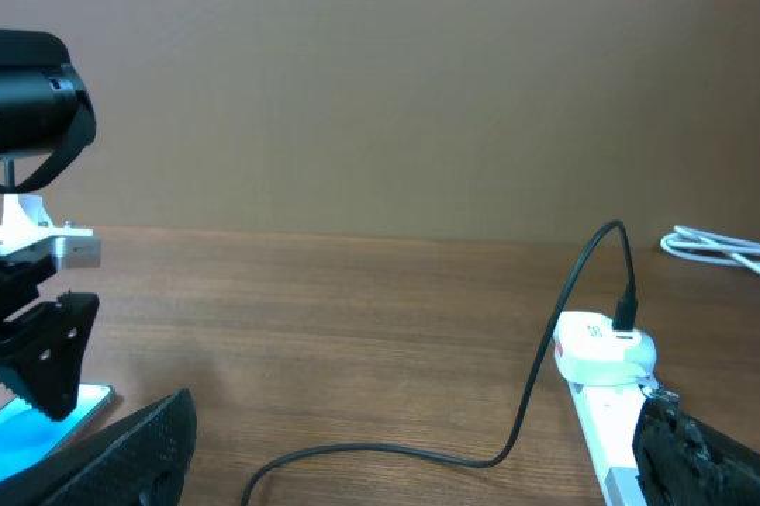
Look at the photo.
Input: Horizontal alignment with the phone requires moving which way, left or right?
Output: left
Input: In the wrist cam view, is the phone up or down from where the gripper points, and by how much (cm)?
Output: down by 17.0 cm
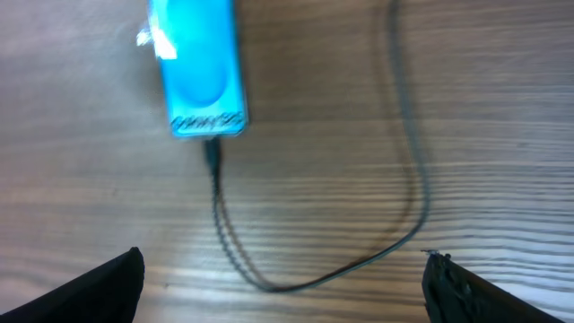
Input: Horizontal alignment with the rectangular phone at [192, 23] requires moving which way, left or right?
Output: left
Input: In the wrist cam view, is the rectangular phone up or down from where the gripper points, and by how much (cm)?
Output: up by 7.5 cm
